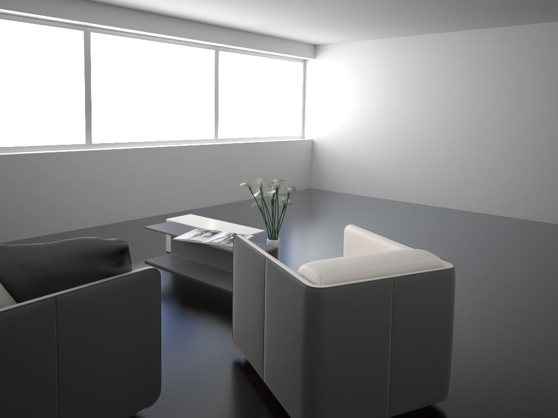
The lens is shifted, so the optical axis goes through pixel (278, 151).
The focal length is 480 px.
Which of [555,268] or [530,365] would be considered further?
[555,268]

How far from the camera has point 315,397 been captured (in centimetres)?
186

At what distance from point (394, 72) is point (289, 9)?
253 cm

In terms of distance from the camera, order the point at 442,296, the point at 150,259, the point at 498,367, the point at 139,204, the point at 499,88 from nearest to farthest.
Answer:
the point at 442,296
the point at 498,367
the point at 150,259
the point at 139,204
the point at 499,88

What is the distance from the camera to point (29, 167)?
4864 millimetres

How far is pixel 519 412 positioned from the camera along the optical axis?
2.16 meters

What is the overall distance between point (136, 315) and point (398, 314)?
108 centimetres

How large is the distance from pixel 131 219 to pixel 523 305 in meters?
4.26

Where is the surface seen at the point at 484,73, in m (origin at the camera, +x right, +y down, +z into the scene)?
(2.77, -1.05, 6.47)

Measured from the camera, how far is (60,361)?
5.71 feet

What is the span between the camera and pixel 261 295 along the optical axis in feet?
7.42

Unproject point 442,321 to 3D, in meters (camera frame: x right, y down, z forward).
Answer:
(0.71, 0.74, 2.09)

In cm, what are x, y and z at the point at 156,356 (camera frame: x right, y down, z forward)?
(-53, 89, 208)

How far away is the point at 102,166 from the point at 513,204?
5184 mm

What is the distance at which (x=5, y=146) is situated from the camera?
4889 mm

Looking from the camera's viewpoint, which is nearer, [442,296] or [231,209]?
[442,296]

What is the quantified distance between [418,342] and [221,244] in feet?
6.18

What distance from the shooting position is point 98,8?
17.4 ft

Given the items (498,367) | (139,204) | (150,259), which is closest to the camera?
(498,367)

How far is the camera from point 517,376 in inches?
96.5

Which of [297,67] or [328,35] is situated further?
[297,67]

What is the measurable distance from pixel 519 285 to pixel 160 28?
15.6 ft

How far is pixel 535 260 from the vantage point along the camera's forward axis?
14.6 ft
